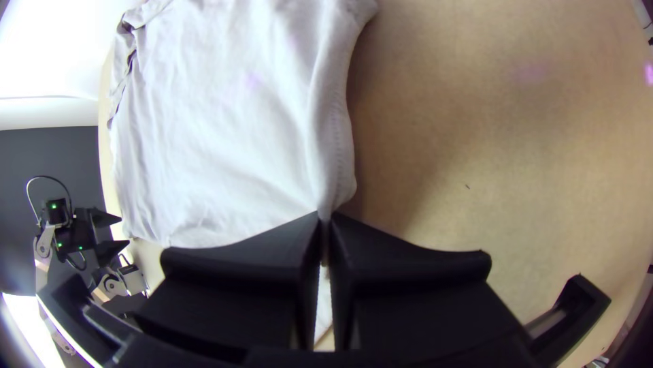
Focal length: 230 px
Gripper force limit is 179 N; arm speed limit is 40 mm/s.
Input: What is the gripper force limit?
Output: 179 N
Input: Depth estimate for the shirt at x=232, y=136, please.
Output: 7.6 inches
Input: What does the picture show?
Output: A black gripper holds the edge of a light grey garment on a wooden table, with another robot arm at the left.
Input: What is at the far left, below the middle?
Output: Another robot arm with a gripper
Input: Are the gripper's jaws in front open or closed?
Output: Closed
